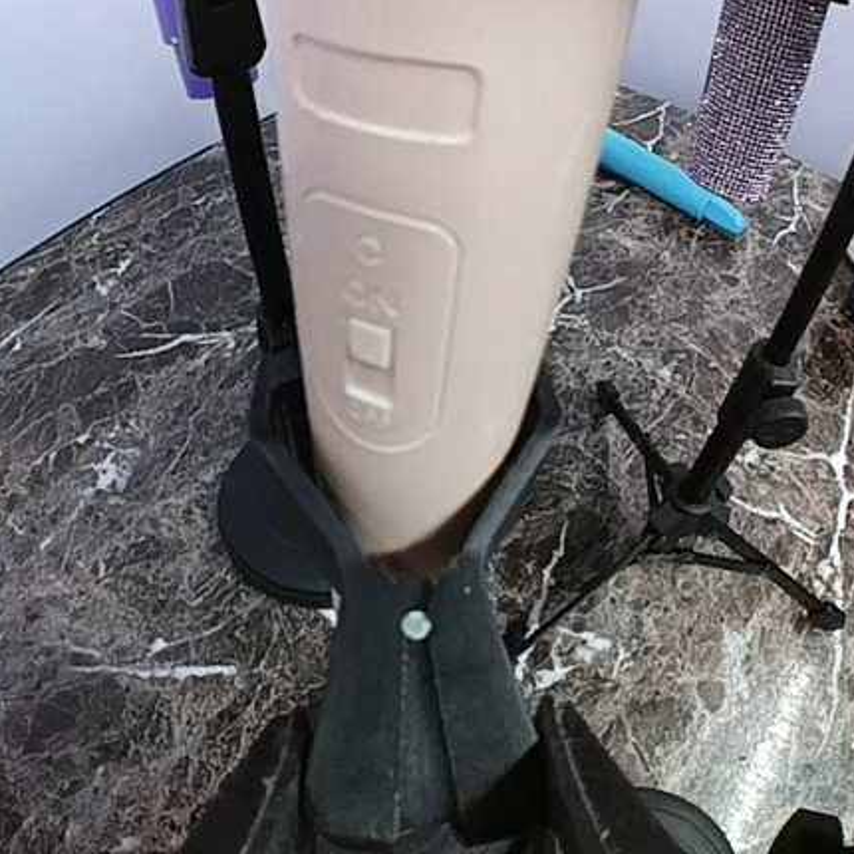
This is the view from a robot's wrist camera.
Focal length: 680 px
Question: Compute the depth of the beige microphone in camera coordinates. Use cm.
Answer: 6.0 cm

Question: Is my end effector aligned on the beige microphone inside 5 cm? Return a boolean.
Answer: false

